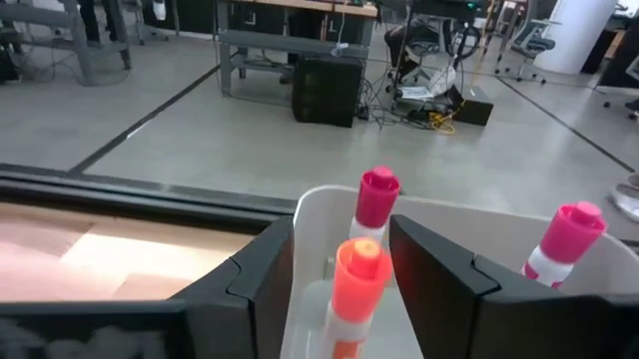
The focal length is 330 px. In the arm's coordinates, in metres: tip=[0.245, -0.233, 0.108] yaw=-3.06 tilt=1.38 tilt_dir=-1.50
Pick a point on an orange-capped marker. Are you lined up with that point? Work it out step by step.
Orange-capped marker: pixel (361, 269)
Where the gripper would land if lowered vertically: (349, 232)
Gap right in the picture ≈ 0.003 m
Gap up in the picture ≈ -0.013 m
Picture right, in the arm's axes = (cos(yaw), sin(yaw)) = (cos(-3.06), sin(-3.06)) = (-0.997, -0.082)
Picture up, in the arm's axes = (-sin(yaw), cos(yaw)) = (0.082, -0.997)
Move = gap right × picture right + gap up × picture up = 0.003 × (-0.997, -0.082) + (-0.013) × (0.082, -0.997) = (-0.004, 0.013) m
Target = tip + move = (0.245, -0.233) + (-0.004, 0.013) = (0.241, -0.220) m
Distance to move = √((-0.004)² + 0.013²) = 0.014 m
Lined up (within 0.02 m)? 0.014 < 0.02, so yes
